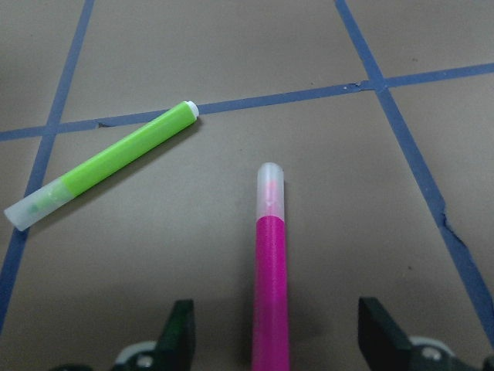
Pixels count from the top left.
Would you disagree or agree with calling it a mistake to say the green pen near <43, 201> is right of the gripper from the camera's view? Agree
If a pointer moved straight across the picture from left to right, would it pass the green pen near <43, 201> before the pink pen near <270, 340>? Yes
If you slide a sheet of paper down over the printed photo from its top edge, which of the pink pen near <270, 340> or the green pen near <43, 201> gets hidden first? The green pen
